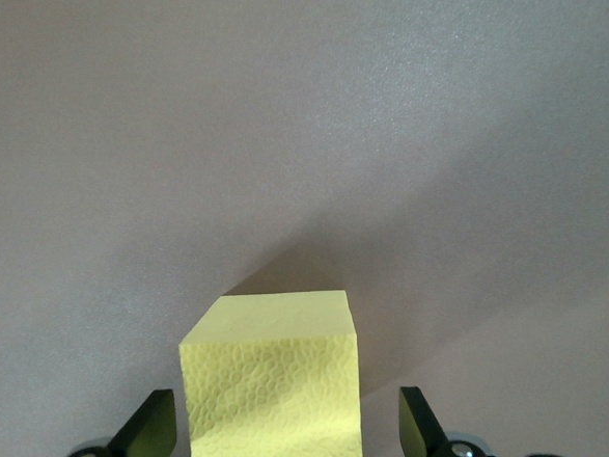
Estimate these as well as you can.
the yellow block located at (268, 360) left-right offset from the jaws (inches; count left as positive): 0.2
